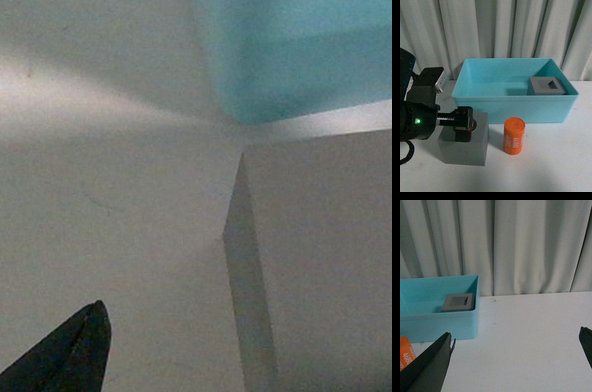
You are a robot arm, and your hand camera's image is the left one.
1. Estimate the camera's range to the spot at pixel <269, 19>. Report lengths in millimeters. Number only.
110
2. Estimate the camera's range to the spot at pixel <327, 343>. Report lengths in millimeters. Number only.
89
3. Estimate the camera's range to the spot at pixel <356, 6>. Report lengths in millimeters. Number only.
109
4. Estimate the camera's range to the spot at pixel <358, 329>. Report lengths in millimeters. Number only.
90
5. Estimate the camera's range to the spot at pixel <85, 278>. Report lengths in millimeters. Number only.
171
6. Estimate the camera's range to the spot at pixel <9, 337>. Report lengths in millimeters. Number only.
167
